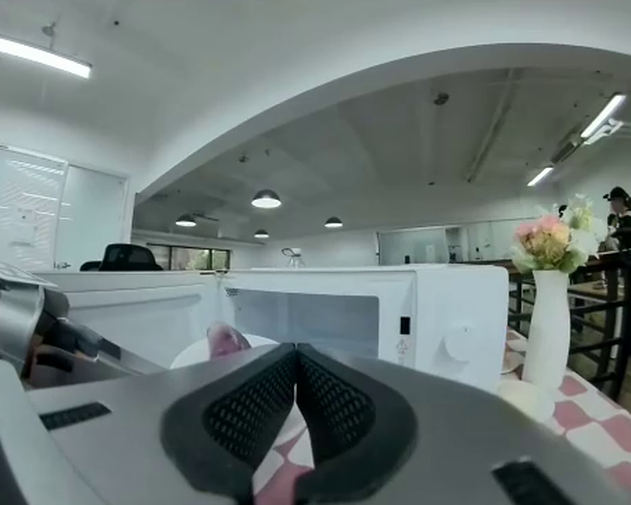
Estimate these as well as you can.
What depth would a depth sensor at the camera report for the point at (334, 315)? 0.55 meters.
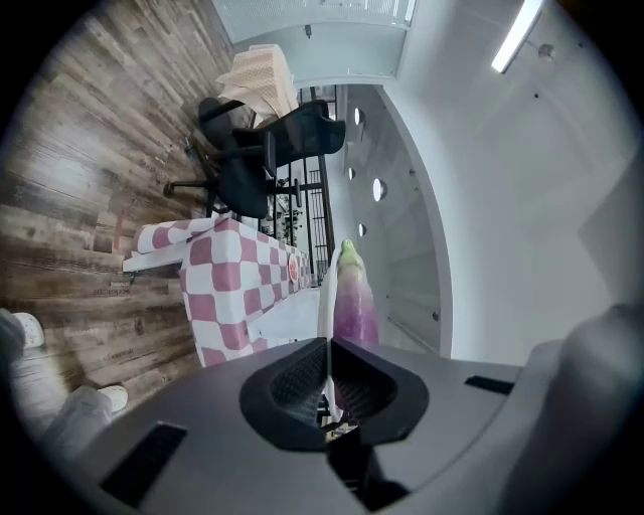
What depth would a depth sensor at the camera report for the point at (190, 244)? 0.30 meters.
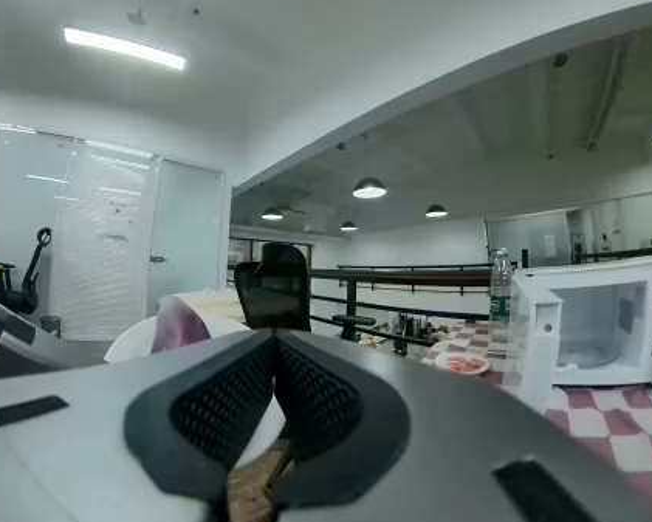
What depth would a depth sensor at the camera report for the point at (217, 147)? 2.80 meters.
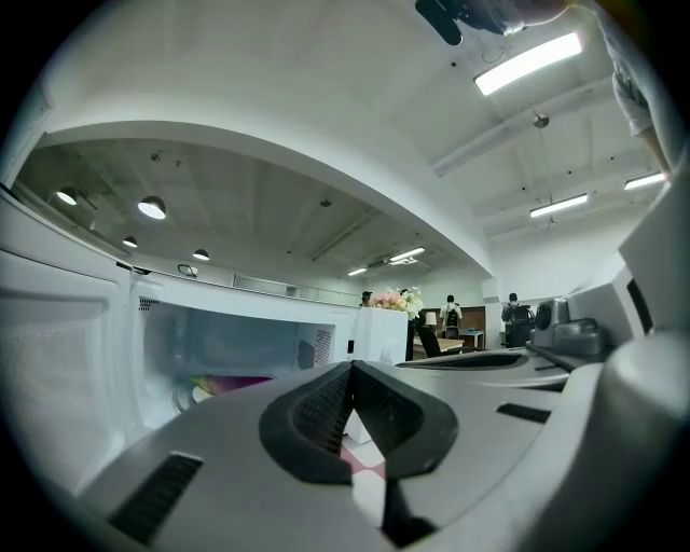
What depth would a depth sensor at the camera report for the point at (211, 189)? 2.43 meters.
